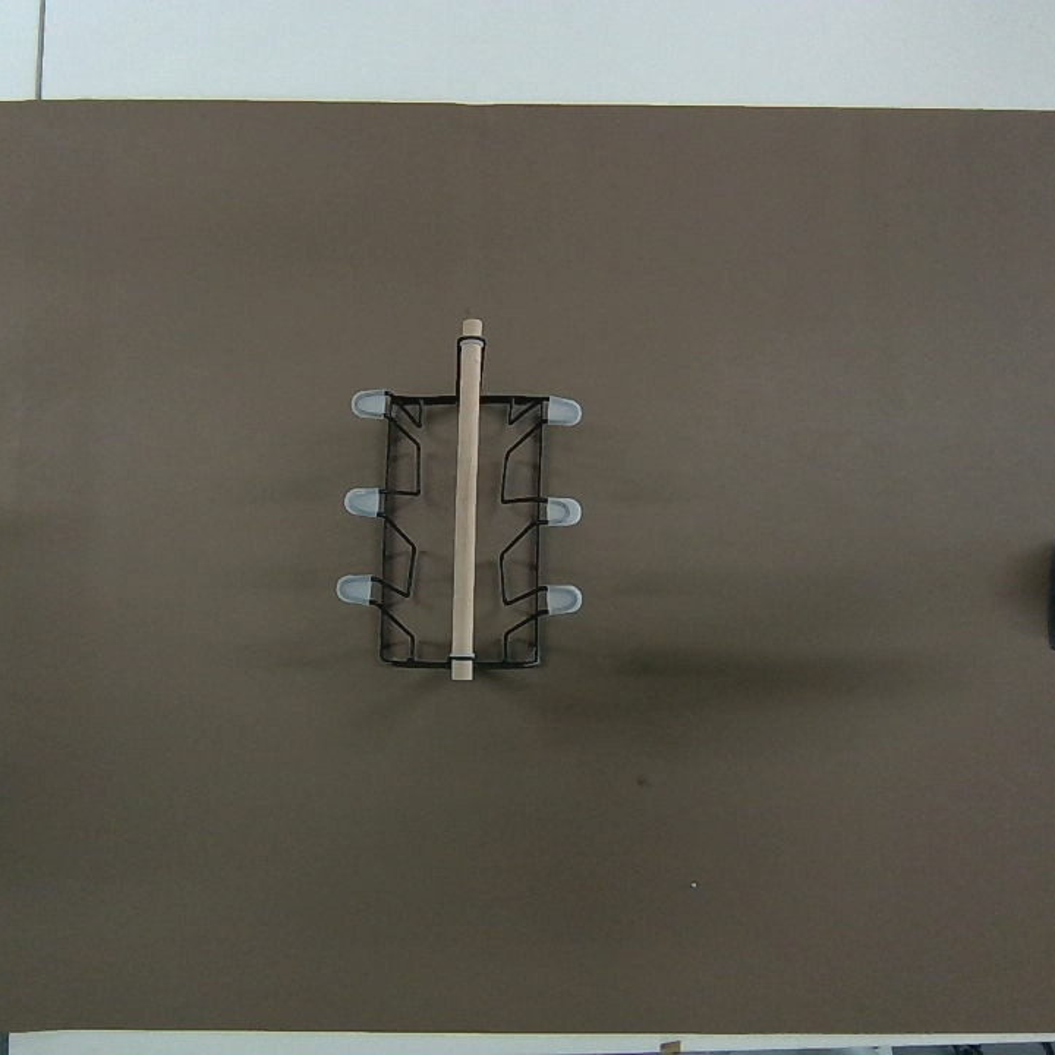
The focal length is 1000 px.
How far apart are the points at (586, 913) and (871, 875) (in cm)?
23.5
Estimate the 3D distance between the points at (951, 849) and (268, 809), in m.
0.562
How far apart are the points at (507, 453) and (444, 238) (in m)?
0.202
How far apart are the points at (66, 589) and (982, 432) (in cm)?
79.7
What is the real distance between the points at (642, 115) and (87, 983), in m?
0.877
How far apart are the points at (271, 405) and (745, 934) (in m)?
0.592
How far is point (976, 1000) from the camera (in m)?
0.815
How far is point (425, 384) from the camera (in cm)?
87.6
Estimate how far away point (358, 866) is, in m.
0.826
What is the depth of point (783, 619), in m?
0.847
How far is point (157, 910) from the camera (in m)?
0.819
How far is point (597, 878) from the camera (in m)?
0.823
